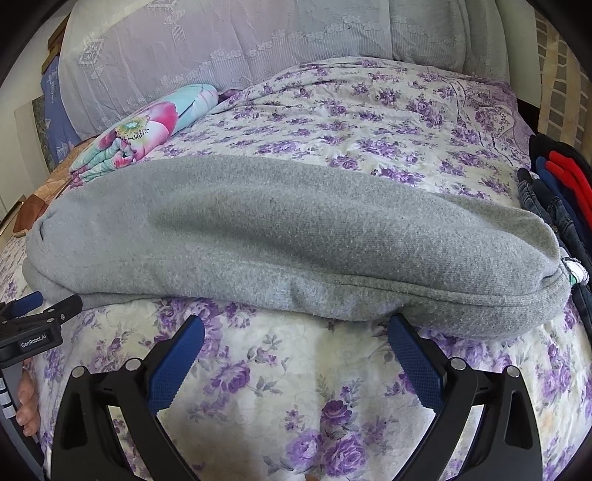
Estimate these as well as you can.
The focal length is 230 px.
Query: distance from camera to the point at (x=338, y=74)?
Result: approximately 46.6 centimetres
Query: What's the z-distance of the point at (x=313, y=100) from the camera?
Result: approximately 48.5 centimetres
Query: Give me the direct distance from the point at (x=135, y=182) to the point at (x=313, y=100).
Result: approximately 47.6 centimetres
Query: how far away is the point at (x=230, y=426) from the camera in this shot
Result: approximately 8.3 centimetres
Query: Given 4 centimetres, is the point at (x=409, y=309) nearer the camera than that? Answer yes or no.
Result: no
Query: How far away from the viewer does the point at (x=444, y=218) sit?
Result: approximately 11.8 centimetres
